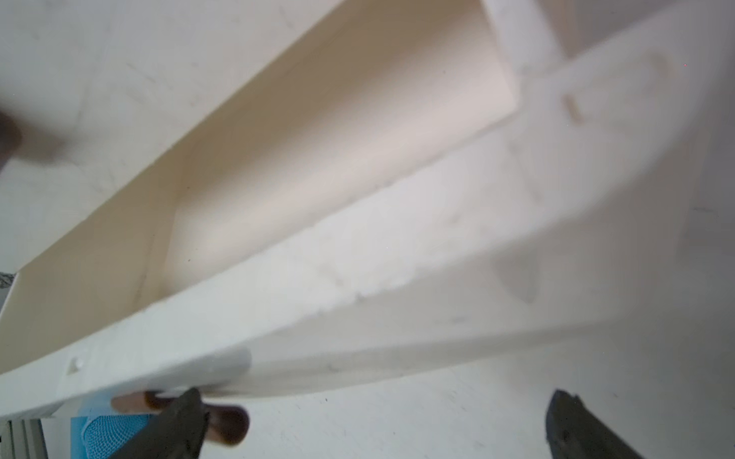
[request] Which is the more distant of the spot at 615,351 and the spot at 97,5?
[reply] The spot at 615,351.
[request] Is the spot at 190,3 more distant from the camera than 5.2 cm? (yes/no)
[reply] Yes.
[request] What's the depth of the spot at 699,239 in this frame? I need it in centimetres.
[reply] 14.0 cm.
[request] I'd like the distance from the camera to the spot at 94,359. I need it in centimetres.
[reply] 9.6 cm.
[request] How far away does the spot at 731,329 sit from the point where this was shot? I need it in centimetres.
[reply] 12.7 cm.
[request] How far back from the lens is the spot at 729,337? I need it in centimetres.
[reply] 12.7 cm.
